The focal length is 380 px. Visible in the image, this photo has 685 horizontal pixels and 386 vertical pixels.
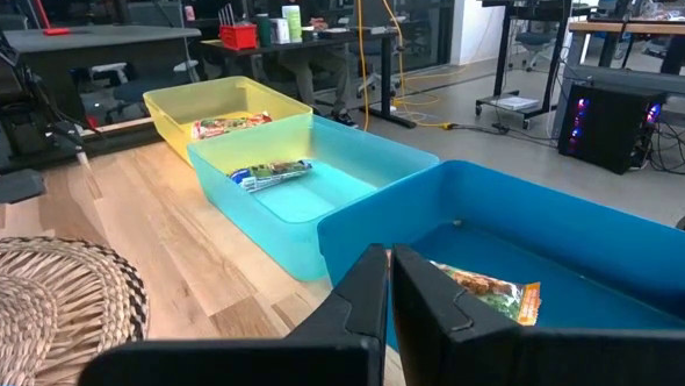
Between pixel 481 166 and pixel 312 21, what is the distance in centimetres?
238.6

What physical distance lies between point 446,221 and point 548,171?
7.600ft

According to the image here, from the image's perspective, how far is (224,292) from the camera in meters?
0.32

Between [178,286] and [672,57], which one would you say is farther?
[672,57]

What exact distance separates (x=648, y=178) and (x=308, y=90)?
2204 mm

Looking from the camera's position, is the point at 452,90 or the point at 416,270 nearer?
the point at 416,270

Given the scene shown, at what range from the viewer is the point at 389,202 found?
343 mm

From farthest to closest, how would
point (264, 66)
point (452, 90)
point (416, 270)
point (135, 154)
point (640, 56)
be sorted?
point (452, 90) → point (640, 56) → point (264, 66) → point (135, 154) → point (416, 270)

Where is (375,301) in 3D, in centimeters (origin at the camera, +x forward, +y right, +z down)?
(6.9, 0.6, 2.0)

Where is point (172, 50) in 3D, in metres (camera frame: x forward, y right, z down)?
(1.030, -0.463, -0.388)

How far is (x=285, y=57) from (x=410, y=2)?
2947mm

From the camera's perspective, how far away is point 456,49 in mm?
5130

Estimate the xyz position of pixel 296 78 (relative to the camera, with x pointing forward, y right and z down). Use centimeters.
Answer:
(248.2, -30.0, -75.0)

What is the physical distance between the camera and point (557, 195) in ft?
1.05

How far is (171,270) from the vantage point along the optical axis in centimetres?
34.9

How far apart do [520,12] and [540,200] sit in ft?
10.85

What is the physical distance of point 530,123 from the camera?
3.22m

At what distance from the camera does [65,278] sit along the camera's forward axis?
0.34 m

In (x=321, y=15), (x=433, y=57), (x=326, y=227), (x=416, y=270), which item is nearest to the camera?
(x=416, y=270)

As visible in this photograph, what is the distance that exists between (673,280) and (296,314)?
285 mm

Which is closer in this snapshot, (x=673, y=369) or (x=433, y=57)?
(x=673, y=369)

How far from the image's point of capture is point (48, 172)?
54.8cm

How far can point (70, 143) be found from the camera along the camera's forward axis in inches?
23.07
